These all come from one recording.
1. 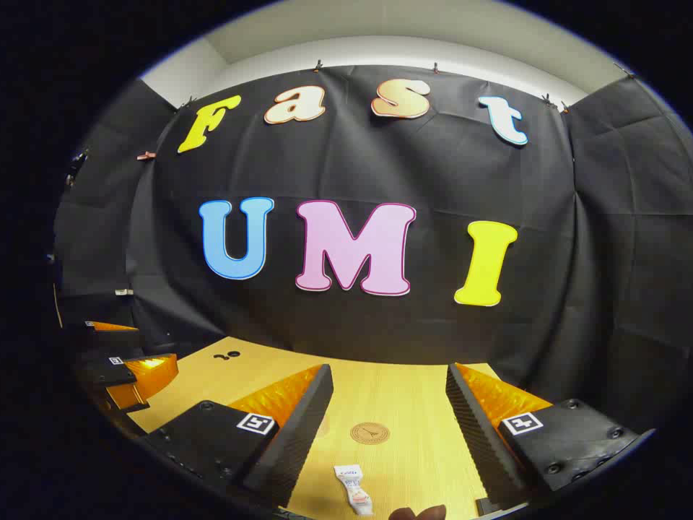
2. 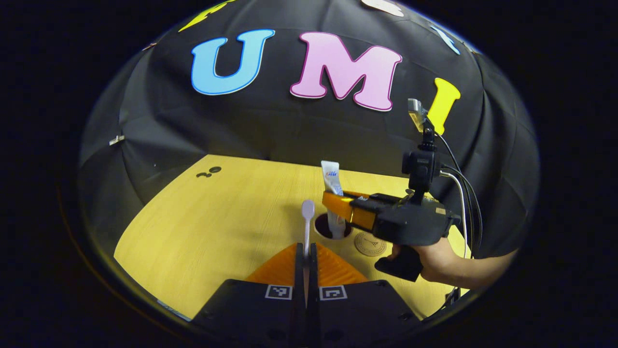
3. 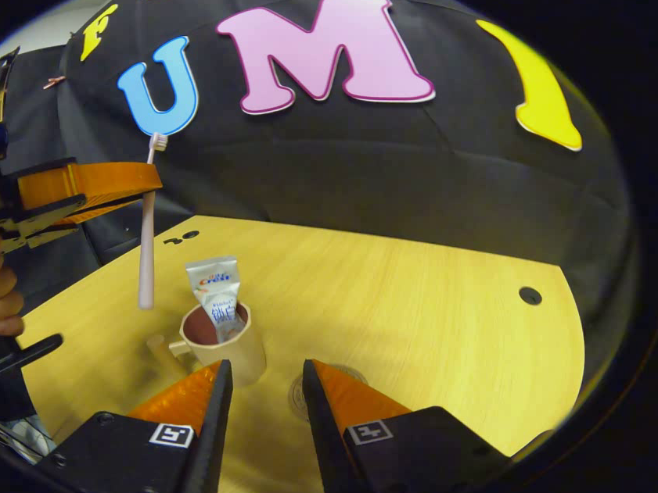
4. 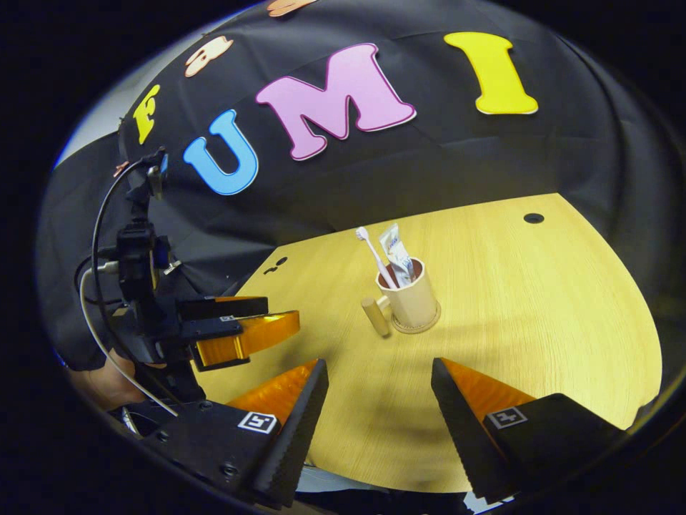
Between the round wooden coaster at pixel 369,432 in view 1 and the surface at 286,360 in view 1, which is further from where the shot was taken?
The surface at 286,360 in view 1.
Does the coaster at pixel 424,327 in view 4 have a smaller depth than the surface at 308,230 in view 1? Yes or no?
Yes.
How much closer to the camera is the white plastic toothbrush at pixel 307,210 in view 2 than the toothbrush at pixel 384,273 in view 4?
16.7 centimetres.
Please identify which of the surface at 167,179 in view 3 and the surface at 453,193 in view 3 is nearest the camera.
The surface at 453,193 in view 3.
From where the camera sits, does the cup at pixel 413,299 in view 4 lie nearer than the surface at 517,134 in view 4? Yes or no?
Yes.
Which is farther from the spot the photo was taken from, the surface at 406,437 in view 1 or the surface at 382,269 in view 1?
The surface at 382,269 in view 1.
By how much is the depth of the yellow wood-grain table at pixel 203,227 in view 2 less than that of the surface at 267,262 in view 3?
16.3 centimetres.
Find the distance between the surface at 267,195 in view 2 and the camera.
46.4 centimetres.
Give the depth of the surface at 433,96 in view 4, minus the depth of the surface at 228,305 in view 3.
14.2 centimetres.
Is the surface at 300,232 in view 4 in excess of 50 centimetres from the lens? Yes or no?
Yes.
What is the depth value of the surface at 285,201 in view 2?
45.5 centimetres.
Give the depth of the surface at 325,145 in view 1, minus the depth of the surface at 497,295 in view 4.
37.6 centimetres.
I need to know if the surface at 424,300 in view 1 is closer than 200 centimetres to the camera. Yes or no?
Yes.
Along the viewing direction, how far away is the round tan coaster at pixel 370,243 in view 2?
34.6 centimetres.
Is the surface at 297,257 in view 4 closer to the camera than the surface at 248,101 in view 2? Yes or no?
No.
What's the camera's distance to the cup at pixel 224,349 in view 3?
20.3 centimetres.
